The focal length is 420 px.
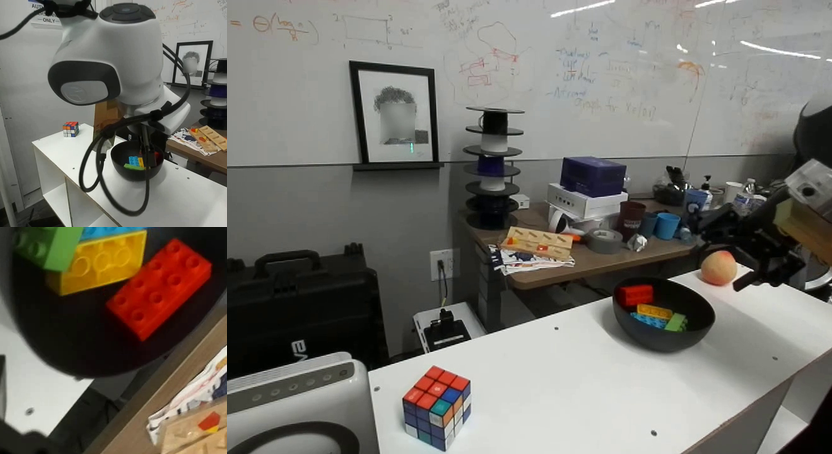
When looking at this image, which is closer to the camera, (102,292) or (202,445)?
(102,292)

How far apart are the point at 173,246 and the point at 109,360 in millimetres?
84

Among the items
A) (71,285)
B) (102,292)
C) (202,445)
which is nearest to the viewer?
(71,285)

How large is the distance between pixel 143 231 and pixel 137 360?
8.3 cm

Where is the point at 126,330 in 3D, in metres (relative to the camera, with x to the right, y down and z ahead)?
(0.008, -0.007, 0.296)

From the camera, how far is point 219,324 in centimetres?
61.1

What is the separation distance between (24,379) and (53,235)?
13.0 cm

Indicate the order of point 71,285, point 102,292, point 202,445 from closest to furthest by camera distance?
point 71,285
point 102,292
point 202,445

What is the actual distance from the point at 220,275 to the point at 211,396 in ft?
1.354

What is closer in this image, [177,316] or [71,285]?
[71,285]

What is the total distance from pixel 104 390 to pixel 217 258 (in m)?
1.000

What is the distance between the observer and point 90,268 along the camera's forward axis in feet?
0.865

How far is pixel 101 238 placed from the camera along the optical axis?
0.837 ft

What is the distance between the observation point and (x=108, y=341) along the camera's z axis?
11.30 inches

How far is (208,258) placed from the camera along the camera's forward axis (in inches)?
11.55

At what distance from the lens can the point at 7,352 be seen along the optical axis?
28.7 centimetres

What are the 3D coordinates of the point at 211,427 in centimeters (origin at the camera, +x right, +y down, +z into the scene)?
(15.2, 13.9, 70.6)

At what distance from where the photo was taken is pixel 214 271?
291mm

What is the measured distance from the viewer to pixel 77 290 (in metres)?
0.266

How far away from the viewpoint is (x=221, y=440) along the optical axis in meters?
0.737

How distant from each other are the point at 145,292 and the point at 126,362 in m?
0.048

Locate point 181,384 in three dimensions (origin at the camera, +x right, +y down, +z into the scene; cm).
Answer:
(9.2, 6.2, 62.2)

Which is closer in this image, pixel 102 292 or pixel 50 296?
pixel 50 296
